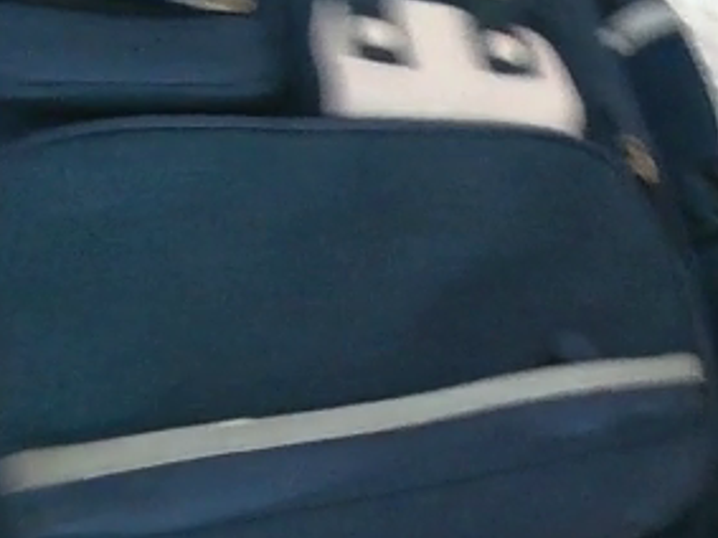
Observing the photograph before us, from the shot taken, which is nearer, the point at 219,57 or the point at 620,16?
the point at 219,57

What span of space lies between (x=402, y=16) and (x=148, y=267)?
0.509 feet

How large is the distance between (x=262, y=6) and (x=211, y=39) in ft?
0.089

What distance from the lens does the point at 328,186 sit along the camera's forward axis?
33.2 cm

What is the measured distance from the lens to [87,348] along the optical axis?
28.0cm

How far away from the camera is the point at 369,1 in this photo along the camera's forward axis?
1.266ft

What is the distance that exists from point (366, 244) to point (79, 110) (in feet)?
0.317

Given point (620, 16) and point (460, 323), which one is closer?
point (460, 323)

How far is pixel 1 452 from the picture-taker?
0.858 feet

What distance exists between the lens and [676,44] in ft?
1.503

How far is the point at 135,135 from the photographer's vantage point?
0.316 metres

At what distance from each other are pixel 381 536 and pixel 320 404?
0.140 ft

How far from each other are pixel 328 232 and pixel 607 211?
0.115 meters

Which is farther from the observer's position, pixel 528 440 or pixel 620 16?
pixel 620 16

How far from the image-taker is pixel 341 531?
283 millimetres

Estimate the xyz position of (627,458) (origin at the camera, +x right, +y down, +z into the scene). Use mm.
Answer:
(90, 63, 323)

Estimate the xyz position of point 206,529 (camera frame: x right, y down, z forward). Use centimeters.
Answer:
(-4.0, 7.0, 27.1)

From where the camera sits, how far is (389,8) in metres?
0.389

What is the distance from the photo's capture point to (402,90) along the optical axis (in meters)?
0.371

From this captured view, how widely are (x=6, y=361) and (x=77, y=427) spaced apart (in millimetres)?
25

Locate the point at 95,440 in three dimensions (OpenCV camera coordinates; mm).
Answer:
(-69, 45, 270)
